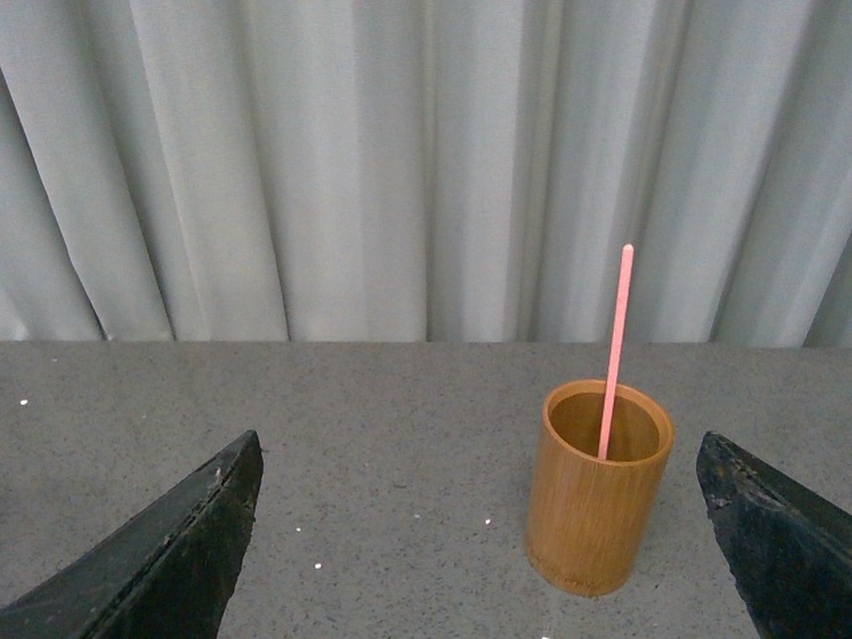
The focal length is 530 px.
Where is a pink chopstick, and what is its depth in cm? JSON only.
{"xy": [622, 296], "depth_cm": 36.0}
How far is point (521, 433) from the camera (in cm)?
51.1
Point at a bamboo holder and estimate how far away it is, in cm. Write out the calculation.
Location: (590, 502)
Endpoints: (536, 468), (651, 506)
Apparent size = √((651 - 536)² + (506 - 468)²) = 121 px
True size ≈ 7.4 cm
Distance = focal length · true size / apparent size = 530 · 7.4 / 121 = 32.4 cm
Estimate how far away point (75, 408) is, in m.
0.546
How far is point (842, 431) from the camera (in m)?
0.514
